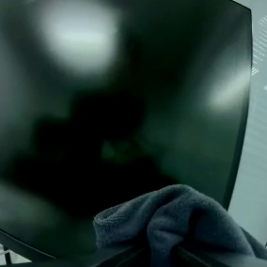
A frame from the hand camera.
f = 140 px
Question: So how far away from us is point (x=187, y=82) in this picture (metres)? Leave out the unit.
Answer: 0.116

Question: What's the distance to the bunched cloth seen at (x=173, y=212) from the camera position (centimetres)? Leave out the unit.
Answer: 7.7

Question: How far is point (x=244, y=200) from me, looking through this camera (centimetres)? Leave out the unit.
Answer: 24.7

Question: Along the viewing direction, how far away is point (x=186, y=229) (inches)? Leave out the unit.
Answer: 2.8

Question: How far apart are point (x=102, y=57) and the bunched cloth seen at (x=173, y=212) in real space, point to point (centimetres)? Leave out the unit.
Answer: 13.9

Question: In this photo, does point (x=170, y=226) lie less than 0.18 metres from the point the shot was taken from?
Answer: Yes.

